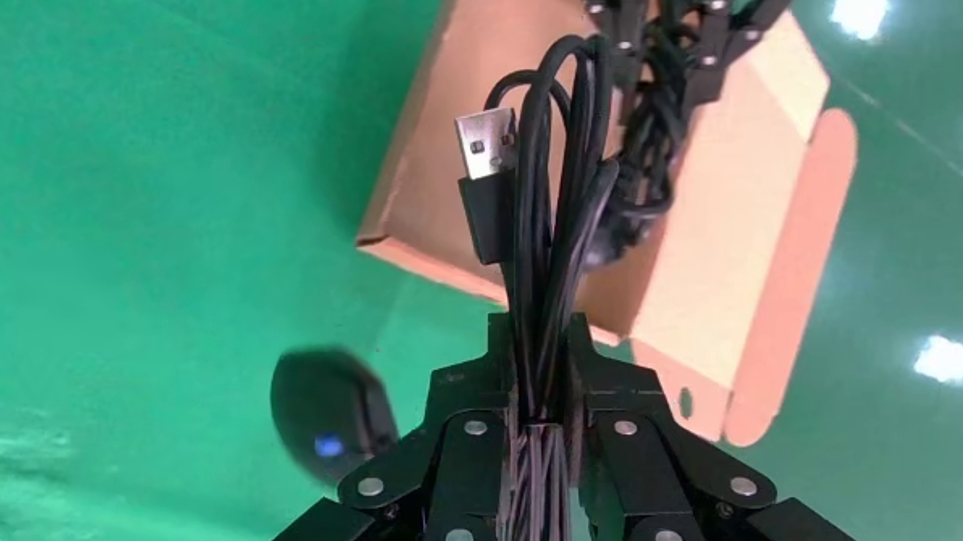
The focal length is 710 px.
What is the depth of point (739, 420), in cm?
57.8
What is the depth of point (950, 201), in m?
0.691
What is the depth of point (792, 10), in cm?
56.8
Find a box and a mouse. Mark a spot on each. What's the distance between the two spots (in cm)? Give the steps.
Box: at (708, 293), depth ≈ 53.5 cm
Mouse: at (328, 398), depth ≈ 42.2 cm
Offset across the image ≈ 27.0 cm
Depth offset = 53.5 − 42.2 = 11.3 cm
Distance = √(offset across the image² + depth offset²) = √(27.0² + 11.3²) = 29.3 cm
